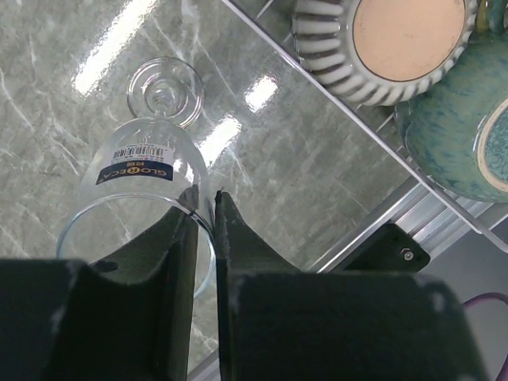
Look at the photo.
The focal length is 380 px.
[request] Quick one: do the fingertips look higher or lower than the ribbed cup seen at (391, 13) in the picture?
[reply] Lower
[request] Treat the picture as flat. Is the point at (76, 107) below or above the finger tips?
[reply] Above
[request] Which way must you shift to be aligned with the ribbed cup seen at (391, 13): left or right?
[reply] Right
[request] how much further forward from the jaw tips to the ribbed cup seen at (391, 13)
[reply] 9.6 cm
